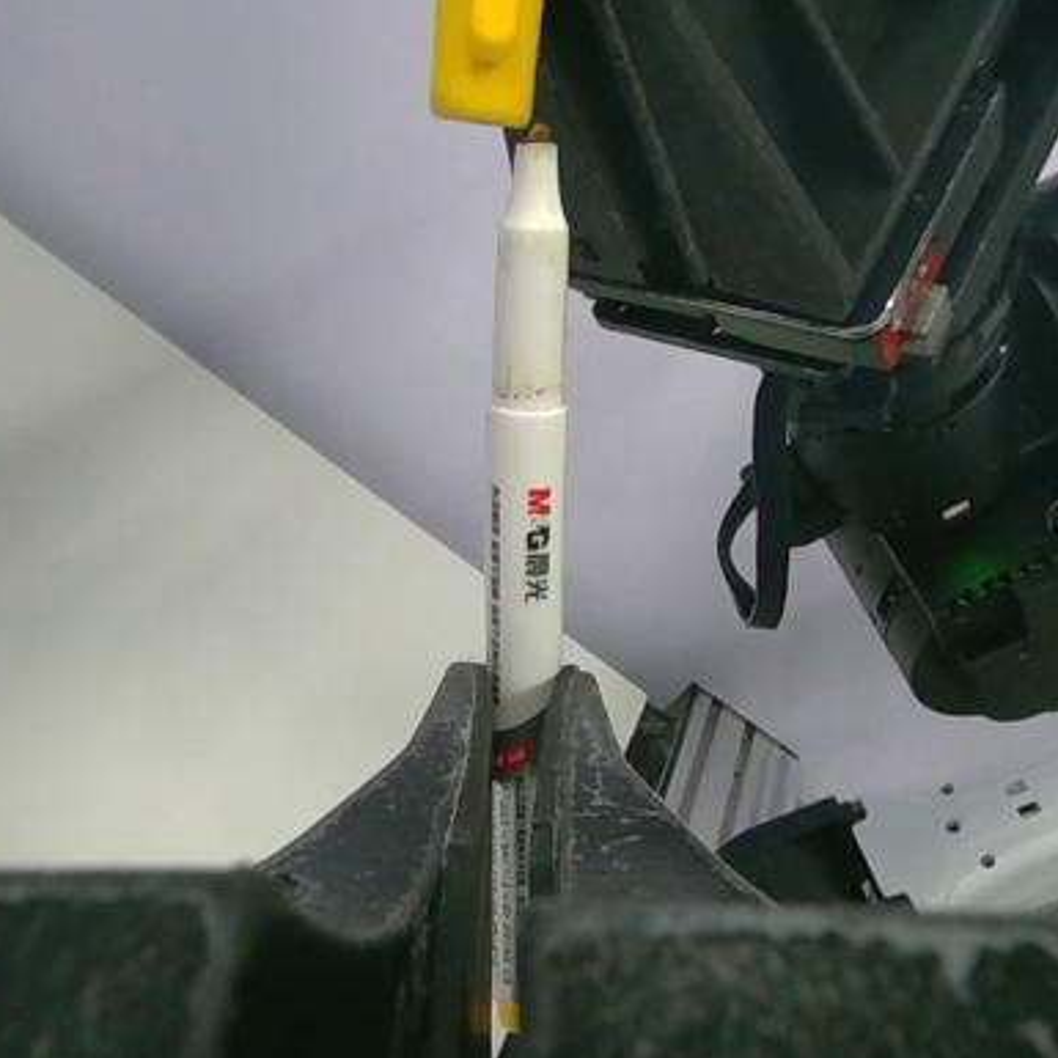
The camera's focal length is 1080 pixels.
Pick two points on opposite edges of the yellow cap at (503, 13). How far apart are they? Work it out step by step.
Physical size ≈ 1.1 cm
Edge pixels: (439, 11), (540, 15)
Size in the image = sqrt((540 - 439)^2 + (15 - 11)^2) = 101 px
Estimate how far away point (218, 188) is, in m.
0.698
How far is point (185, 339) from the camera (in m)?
0.748
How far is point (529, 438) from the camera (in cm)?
12.7
